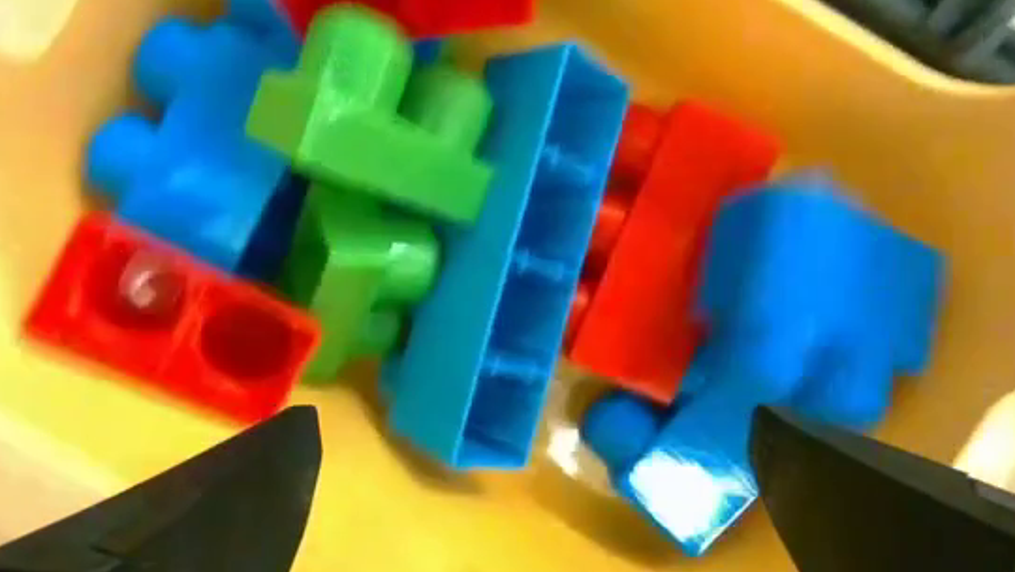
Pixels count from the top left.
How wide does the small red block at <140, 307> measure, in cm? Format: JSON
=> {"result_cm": 3.4}
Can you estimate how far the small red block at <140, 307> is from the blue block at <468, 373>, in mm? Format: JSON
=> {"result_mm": 91}
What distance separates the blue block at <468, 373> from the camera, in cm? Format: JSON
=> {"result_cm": 17.8}
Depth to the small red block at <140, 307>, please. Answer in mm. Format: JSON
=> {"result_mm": 163}
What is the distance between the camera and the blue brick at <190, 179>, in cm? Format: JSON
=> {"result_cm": 17.0}
